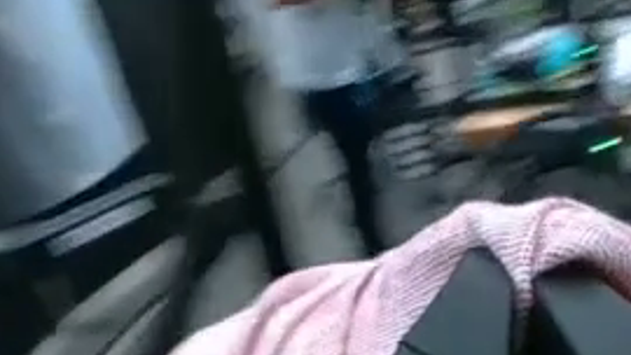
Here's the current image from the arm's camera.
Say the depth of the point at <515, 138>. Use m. 1.86
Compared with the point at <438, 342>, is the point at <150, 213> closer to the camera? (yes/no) no
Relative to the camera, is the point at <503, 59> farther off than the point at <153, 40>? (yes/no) no
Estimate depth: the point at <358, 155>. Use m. 2.73
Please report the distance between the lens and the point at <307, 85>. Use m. 2.63
